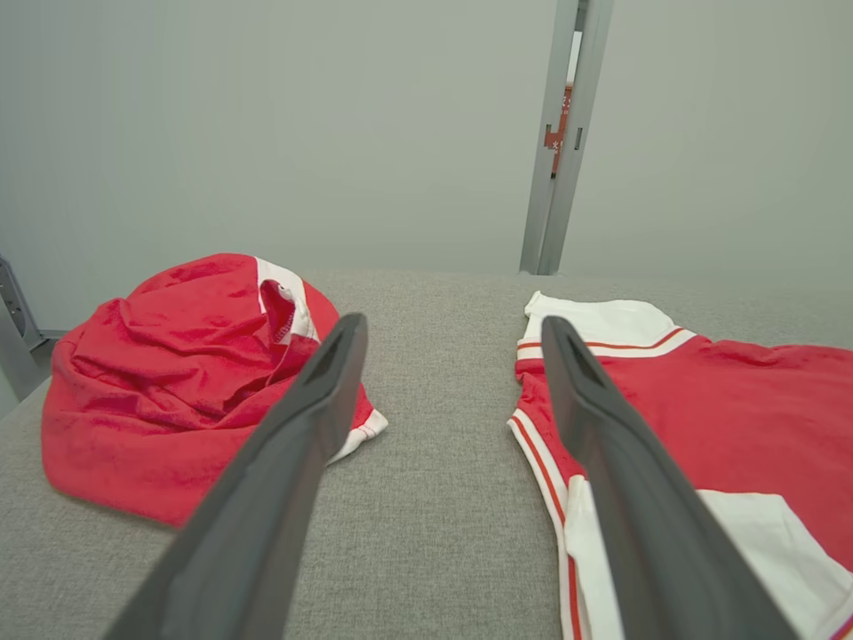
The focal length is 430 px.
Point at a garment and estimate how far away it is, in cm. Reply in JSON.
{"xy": [181, 361], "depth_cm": 28.4}
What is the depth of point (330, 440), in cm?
8.3
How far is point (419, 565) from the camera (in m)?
0.206
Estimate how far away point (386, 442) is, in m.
0.266
